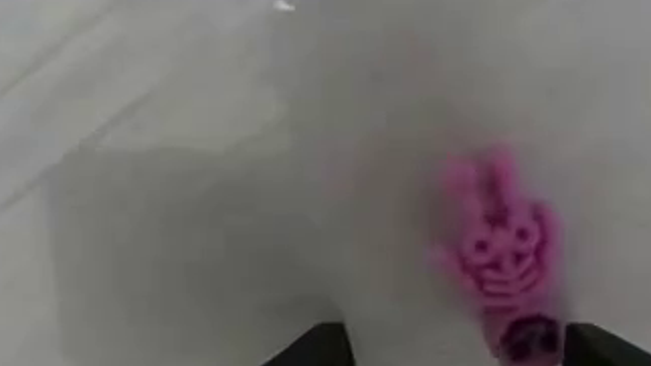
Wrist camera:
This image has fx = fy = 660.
With x growing to the right, is centre_x minus the pink trinket's x less than zero?
Answer: Yes
In standard image coordinates, is the x value of the pink trinket greater than half the image width?
Answer: Yes
